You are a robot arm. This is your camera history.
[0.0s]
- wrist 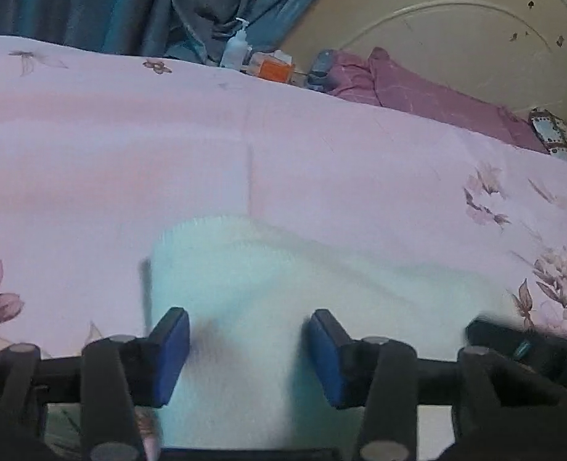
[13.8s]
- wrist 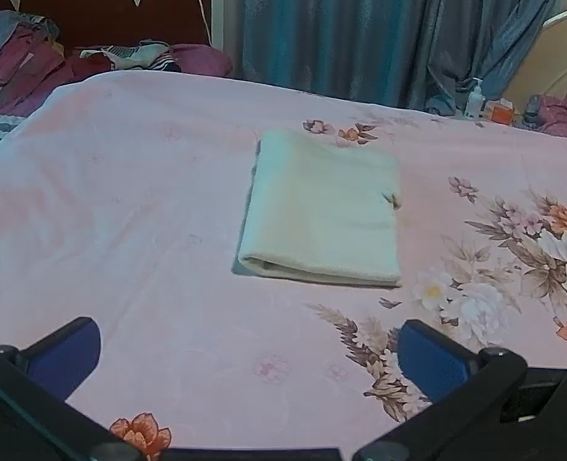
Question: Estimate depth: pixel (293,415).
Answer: ~35.8cm

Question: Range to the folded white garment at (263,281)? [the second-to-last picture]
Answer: ~16.8cm

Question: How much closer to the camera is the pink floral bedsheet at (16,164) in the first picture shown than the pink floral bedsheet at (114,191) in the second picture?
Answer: 36.6cm

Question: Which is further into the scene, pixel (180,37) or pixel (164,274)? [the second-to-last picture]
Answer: Pixel (180,37)

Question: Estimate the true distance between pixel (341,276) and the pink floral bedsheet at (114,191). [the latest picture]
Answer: ~30.8cm

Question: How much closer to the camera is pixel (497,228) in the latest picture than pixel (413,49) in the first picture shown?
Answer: 92.9cm

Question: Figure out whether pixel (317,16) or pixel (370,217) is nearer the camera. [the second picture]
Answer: Pixel (370,217)

